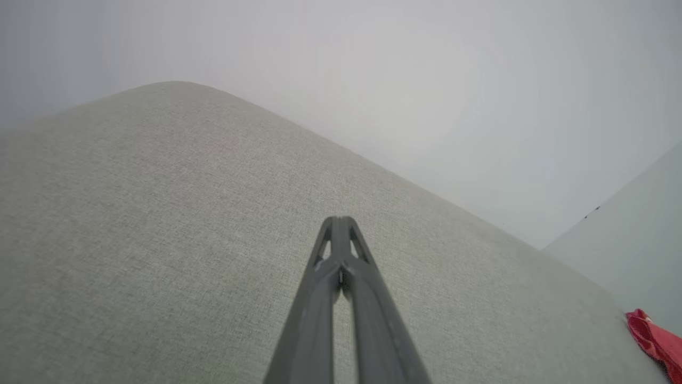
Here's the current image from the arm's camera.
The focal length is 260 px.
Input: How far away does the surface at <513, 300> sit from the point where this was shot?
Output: about 310 millimeters
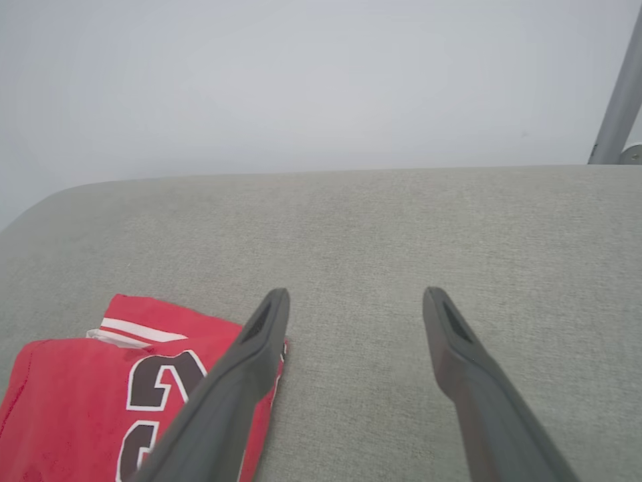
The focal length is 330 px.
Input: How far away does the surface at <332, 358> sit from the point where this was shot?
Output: about 254 millimeters
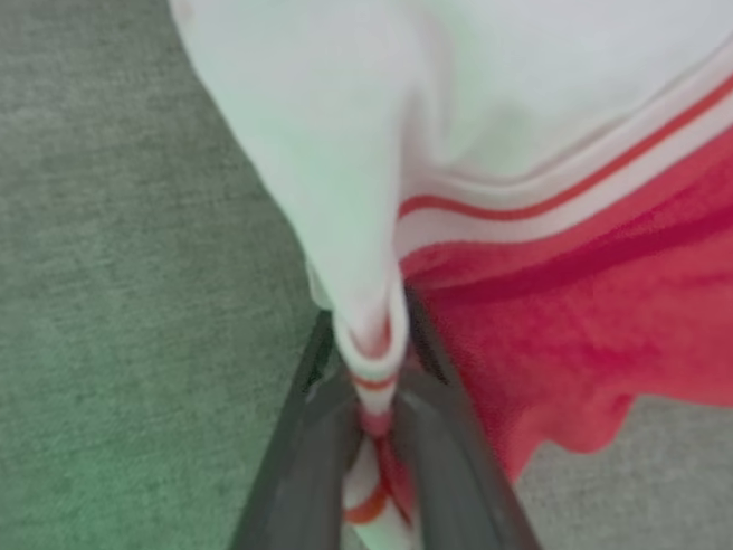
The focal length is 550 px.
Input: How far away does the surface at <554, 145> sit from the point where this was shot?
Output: about 95 millimeters
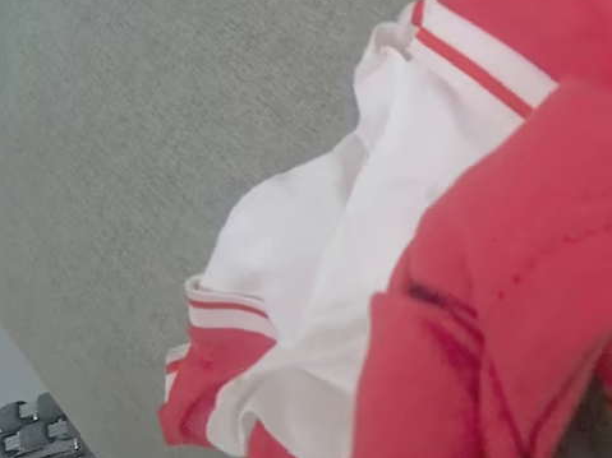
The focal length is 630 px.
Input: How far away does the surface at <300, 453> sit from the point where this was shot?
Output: about 158 millimeters
